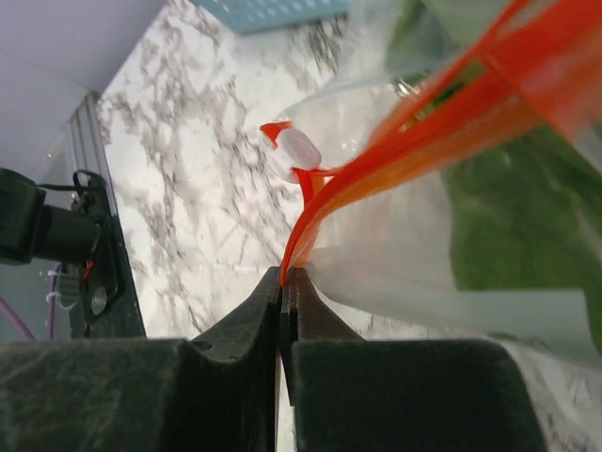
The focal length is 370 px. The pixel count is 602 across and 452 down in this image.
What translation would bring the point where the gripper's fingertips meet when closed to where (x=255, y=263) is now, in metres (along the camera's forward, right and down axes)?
(0.148, -0.031, 0.010)

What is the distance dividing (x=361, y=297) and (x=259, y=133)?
178mm

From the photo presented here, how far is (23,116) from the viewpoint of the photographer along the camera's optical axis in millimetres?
586

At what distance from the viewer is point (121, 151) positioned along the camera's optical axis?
19.08 inches

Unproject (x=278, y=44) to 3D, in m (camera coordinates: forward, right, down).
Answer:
(0.345, -0.022, -0.171)

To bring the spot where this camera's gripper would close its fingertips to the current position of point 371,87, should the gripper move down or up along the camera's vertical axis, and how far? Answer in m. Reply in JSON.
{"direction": "up", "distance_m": 0.120}

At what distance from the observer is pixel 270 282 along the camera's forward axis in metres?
0.122

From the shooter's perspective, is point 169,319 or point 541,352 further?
point 169,319

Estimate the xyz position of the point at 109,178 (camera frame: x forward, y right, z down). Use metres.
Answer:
(0.489, -0.257, -0.066)

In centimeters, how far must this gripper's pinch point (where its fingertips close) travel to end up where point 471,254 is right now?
10.8

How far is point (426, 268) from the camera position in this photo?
8.39 inches

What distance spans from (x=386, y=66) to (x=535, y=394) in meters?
0.219

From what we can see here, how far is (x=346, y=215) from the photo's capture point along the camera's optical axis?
0.253 metres

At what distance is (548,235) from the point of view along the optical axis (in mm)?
177

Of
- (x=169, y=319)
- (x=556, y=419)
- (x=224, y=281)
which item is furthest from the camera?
(x=169, y=319)

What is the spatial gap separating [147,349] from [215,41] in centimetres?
44.6

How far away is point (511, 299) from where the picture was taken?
0.182 metres

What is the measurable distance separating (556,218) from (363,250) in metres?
0.106

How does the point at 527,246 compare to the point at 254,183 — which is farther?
the point at 254,183

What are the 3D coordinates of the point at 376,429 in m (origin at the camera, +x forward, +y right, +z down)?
(0.029, 0.006, 0.016)

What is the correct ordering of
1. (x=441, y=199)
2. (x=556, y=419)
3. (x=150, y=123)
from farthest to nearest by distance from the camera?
(x=150, y=123) > (x=441, y=199) > (x=556, y=419)

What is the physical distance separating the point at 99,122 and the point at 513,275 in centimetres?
58.1

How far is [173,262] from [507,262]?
0.289m

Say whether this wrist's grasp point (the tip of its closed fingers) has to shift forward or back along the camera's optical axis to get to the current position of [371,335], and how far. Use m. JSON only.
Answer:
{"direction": "forward", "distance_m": 0.077}

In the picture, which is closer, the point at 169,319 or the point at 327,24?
the point at 327,24

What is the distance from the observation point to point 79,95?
23.64 inches

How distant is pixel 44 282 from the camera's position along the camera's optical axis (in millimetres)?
526
